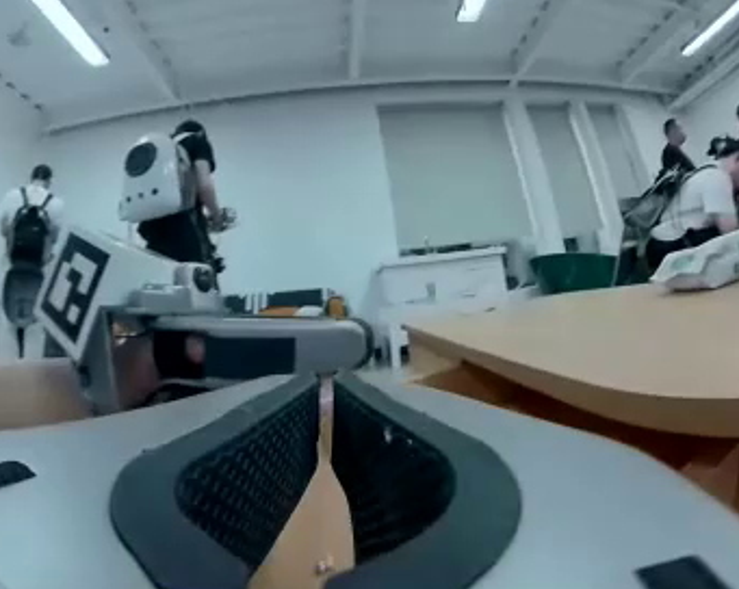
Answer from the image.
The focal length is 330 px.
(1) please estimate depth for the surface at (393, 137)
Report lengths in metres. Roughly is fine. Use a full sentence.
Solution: The distance from the camera to the surface at (393, 137) comes out to 3.2 metres.
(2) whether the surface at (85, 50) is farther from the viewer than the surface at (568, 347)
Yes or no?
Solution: Yes.
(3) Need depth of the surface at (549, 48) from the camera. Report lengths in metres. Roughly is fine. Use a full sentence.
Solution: The depth of the surface at (549, 48) is 2.8 metres.
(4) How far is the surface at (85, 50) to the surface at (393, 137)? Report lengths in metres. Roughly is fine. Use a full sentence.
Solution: The 3D distance between the surface at (85, 50) and the surface at (393, 137) comes to 3.0 metres.
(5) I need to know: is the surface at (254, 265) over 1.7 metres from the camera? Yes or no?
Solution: Yes.
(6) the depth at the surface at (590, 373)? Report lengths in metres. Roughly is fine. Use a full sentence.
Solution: Looking through the camera, the surface at (590, 373) is about 0.2 metres away.
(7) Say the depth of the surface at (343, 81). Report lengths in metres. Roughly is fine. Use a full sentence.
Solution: The surface at (343, 81) has a depth from the camera of 2.8 metres.
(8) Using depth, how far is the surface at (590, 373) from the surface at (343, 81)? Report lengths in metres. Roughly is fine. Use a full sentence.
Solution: A string stretched from the surface at (590, 373) to the surface at (343, 81) would measure 3.5 metres.
